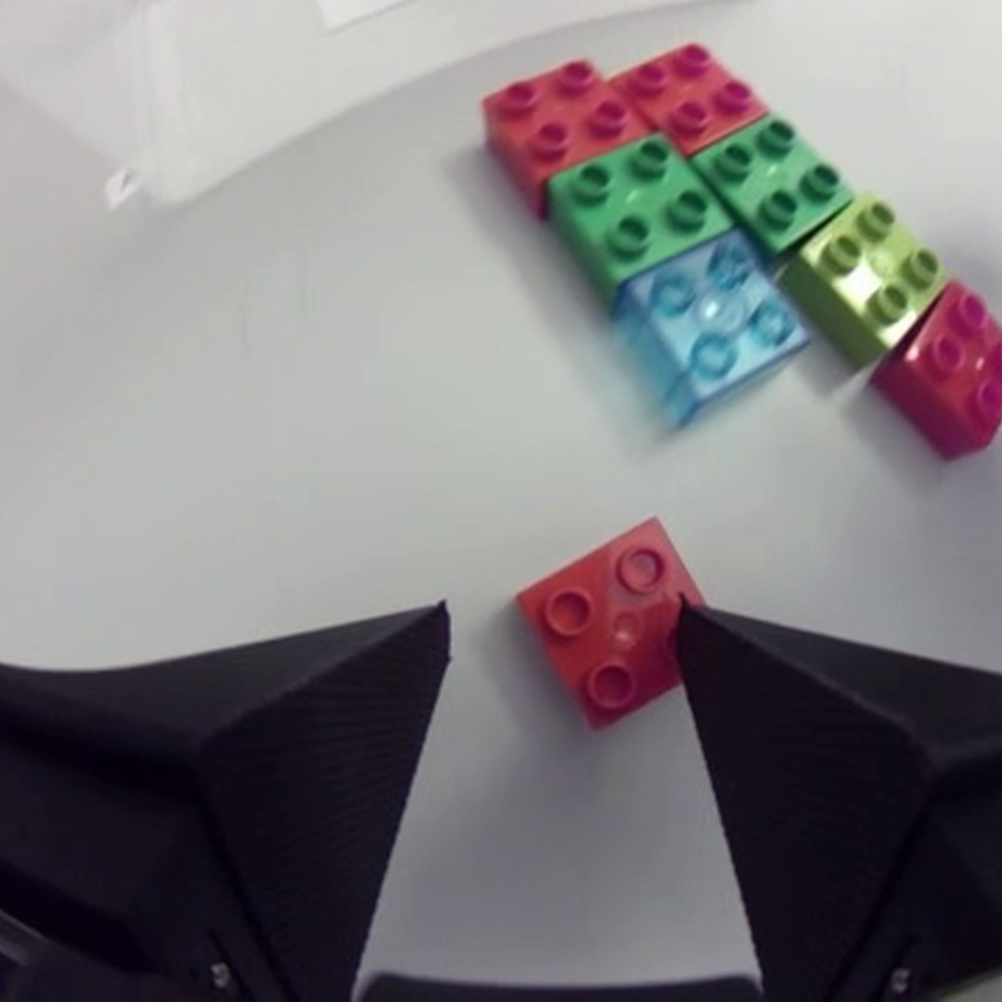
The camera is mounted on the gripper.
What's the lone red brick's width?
Something like 3.2 centimetres.

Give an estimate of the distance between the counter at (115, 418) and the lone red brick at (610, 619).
They're about 14.2 centimetres apart.

